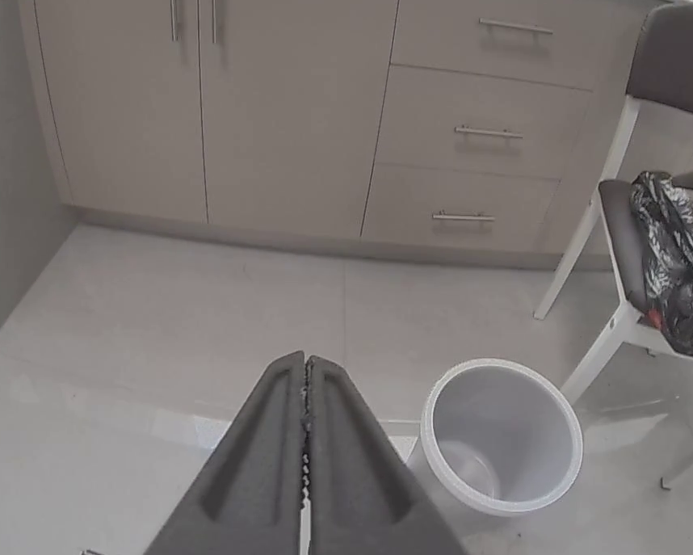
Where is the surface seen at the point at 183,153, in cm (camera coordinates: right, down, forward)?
(-35.9, -26.0, 84.7)

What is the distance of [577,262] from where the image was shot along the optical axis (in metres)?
1.188

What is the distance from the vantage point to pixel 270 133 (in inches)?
32.15

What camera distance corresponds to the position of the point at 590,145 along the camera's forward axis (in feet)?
2.798

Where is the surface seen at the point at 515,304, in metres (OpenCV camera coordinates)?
(0.443, 0.084, 1.102)

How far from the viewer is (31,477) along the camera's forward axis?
2.011 ft

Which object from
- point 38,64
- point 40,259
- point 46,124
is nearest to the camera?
point 38,64

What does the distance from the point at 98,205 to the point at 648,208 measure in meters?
1.165

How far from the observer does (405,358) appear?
0.949 metres

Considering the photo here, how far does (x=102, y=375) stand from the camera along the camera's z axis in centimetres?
79.1

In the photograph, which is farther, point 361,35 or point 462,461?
point 462,461

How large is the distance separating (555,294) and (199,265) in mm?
883

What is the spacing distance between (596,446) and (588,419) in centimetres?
6.4

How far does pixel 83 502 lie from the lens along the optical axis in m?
0.617

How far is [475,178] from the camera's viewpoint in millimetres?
913

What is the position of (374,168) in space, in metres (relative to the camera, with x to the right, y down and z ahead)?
(0.063, -0.232, 0.885)

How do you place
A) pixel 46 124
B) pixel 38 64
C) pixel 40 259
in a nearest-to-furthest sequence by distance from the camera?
pixel 38 64
pixel 46 124
pixel 40 259

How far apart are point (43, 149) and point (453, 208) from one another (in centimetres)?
99.7

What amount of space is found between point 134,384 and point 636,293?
866mm

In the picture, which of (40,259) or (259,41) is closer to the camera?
(259,41)

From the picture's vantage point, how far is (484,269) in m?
1.182

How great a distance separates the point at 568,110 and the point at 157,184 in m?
0.941

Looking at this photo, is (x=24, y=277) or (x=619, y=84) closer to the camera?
(x=619, y=84)
